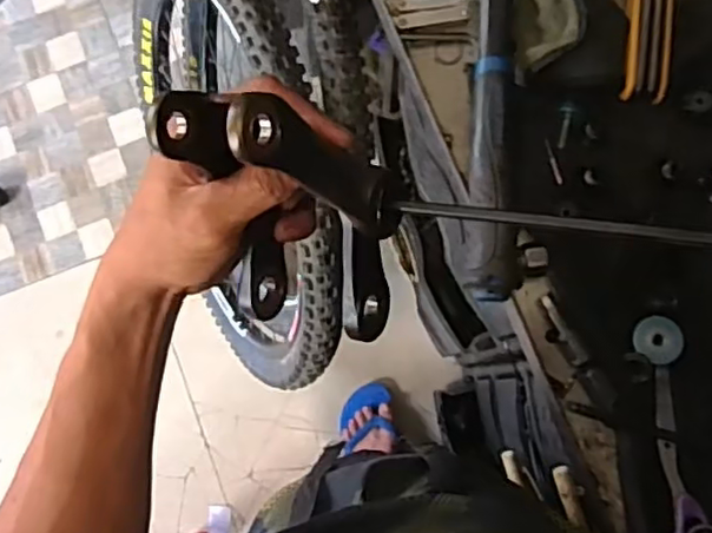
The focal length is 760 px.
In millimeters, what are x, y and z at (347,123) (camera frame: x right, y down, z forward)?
(-10, -170, 895)

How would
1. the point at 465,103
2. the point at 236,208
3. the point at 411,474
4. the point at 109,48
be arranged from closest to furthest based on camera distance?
1. the point at 236,208
2. the point at 411,474
3. the point at 465,103
4. the point at 109,48

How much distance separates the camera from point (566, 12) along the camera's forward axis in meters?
0.602

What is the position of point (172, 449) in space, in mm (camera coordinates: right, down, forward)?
(-345, 345, 1424)

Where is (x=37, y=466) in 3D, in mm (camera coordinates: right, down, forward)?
(-171, 107, 406)

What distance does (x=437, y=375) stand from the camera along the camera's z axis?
144.5 centimetres

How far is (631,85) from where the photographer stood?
618 millimetres

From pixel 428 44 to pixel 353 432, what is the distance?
0.908 meters

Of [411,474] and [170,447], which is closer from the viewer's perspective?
[411,474]

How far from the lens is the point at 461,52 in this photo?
643 millimetres

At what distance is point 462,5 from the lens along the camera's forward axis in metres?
0.631

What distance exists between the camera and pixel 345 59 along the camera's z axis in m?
0.888

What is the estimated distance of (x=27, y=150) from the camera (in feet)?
5.221

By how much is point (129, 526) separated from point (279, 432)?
1.015m

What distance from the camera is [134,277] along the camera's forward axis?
38.8 centimetres

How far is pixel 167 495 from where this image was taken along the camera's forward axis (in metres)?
1.413

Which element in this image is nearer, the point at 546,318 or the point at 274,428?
the point at 546,318

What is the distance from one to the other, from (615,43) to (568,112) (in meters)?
0.070

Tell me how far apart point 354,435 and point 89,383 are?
3.396 feet

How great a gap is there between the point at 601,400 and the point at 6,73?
144.8cm

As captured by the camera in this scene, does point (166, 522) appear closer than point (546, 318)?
No

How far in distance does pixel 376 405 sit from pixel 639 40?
0.928 metres

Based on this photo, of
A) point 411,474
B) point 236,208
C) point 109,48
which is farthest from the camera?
point 109,48
